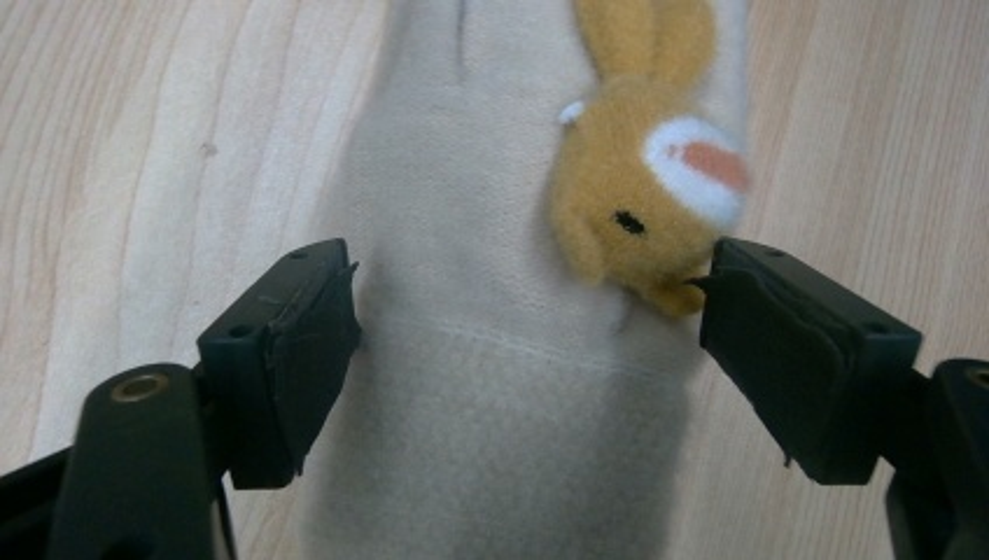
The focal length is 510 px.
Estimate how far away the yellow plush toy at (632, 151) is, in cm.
8.5
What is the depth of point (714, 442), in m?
0.137
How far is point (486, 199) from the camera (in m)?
0.092
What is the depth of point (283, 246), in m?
0.134
